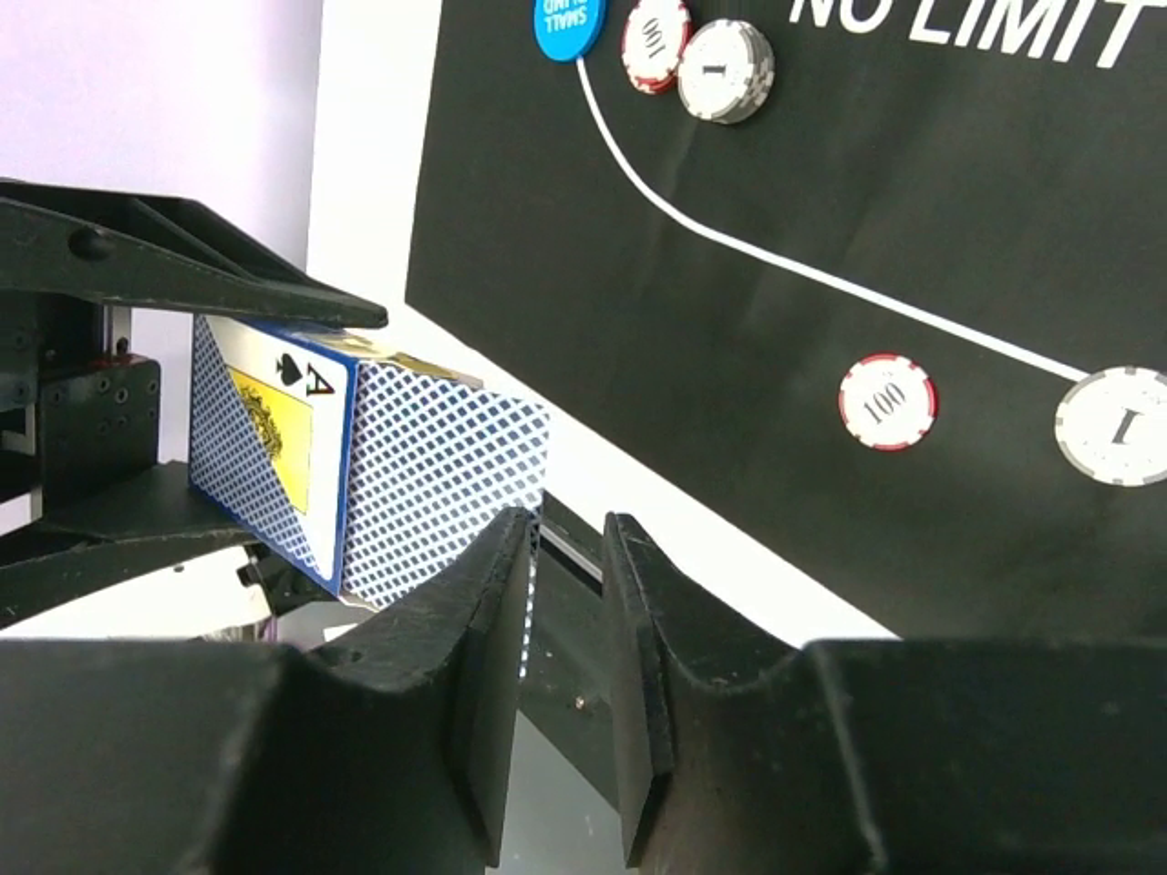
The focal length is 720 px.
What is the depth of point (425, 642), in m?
0.078
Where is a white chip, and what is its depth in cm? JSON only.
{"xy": [1113, 418], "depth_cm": 23.8}
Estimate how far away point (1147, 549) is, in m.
0.242
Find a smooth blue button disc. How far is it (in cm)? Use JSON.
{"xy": [569, 26], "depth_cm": 38.1}
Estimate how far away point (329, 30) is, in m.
0.565
